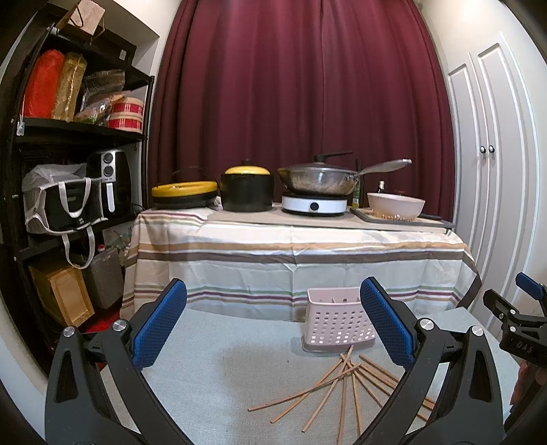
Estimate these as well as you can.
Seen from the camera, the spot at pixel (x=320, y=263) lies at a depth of 594 mm.
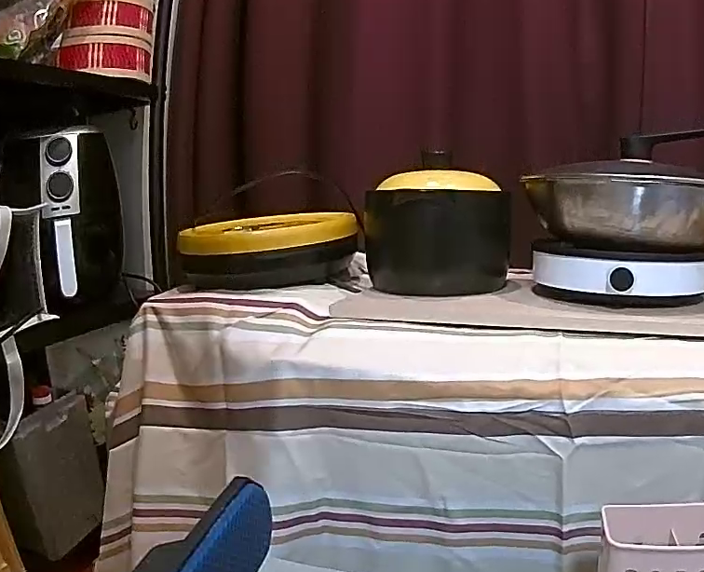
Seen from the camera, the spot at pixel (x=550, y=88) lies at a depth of 1009 mm.
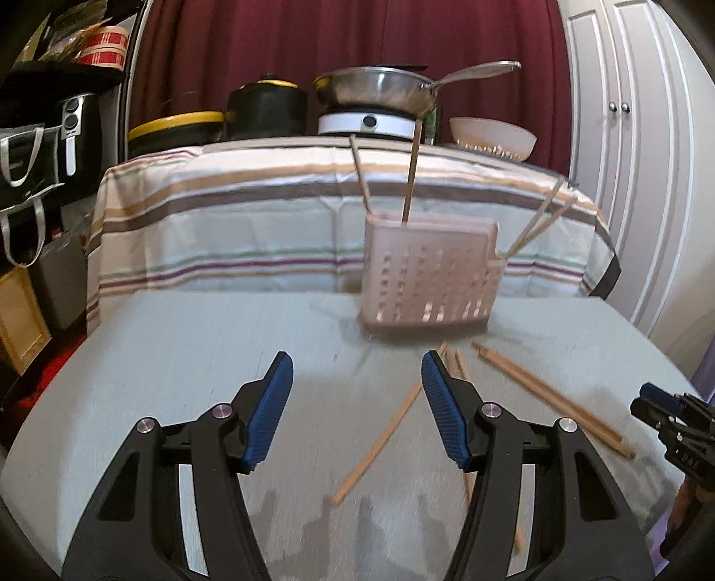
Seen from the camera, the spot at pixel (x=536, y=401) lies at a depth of 239 mm.
